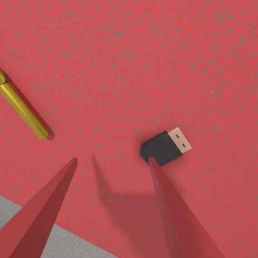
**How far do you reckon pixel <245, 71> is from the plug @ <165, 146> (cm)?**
I get 8.8 cm.

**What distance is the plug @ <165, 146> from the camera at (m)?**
Somewhere near 0.133 m.

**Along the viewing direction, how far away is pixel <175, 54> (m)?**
0.107 m, roughly.

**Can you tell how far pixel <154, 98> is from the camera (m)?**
The depth is 0.123 m.

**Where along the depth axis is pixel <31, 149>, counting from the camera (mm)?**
It's roughly 152 mm from the lens.

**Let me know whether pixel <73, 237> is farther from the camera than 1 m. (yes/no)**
yes

